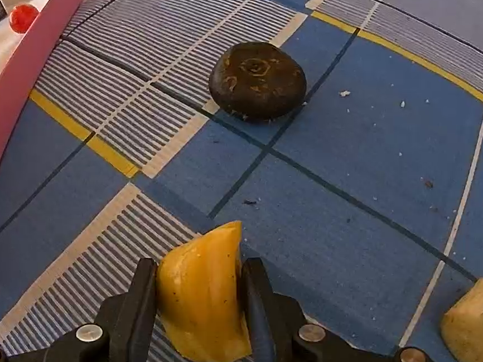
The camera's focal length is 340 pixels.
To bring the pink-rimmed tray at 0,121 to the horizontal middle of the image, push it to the right.
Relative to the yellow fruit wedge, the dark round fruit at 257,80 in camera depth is farther.
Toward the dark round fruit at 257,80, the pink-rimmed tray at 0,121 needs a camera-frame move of 14.0 cm right, 1.1 cm up and 2.3 cm back.
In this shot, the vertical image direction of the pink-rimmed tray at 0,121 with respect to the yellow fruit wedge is up.
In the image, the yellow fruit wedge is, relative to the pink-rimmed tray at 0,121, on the right.
